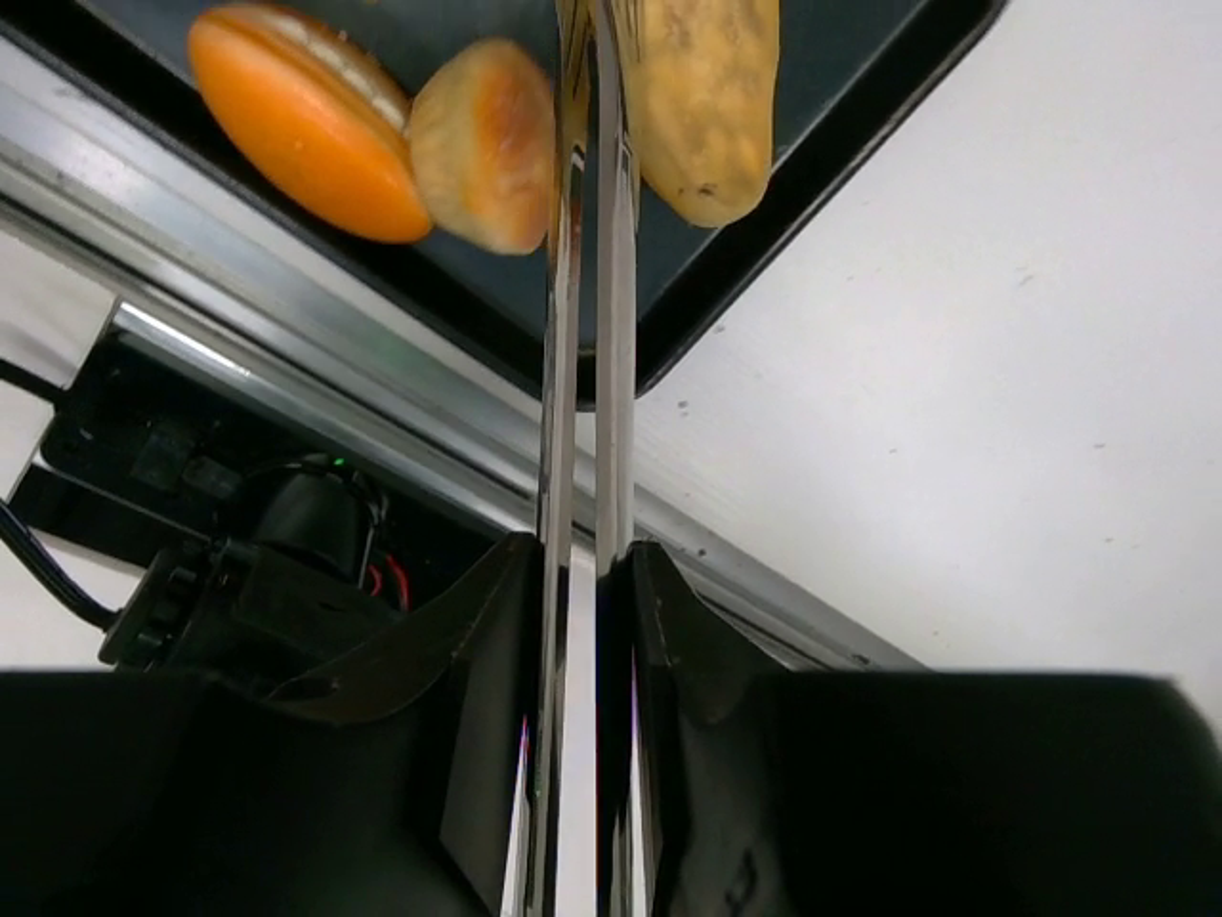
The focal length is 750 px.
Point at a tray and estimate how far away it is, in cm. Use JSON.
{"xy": [812, 201], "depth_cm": 27.7}
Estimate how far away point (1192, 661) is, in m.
0.517
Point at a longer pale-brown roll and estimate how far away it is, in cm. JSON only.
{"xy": [703, 96], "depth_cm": 19.9}
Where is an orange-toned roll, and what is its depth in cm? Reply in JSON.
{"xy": [306, 125], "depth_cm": 21.4}
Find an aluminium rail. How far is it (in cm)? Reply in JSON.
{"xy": [344, 383], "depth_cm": 32.6}
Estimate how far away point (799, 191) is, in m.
0.282
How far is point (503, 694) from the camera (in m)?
0.112
